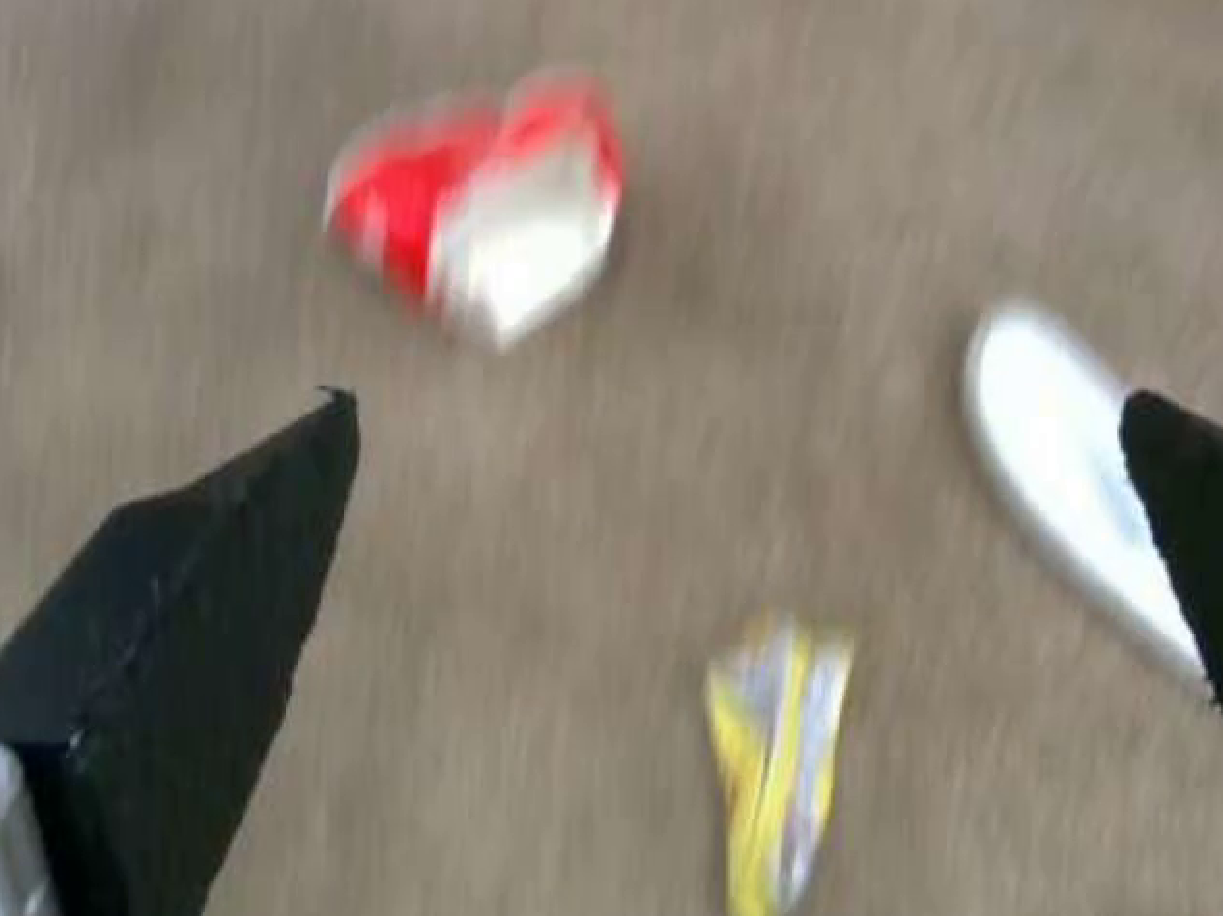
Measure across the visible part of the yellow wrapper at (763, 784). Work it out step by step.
Real size: about 5.2 cm
Edge pixels: (720, 778), (832, 794)
Size in pixels = sqrt((832 - 720)^2 + (794 - 778)^2) = 113 px
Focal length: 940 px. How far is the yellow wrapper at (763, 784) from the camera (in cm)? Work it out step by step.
Distance from the camera = focal length * real size / size in pixels = 940 * 5.2 / 113 = 43.3 cm
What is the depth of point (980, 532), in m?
0.493
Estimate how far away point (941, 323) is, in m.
0.552
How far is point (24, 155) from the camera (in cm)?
48.1
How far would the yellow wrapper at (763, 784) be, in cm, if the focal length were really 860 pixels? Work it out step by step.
Distance from the camera = focal length * real size / size in pixels = 860 * 5.2 / 113 = 39.6 cm
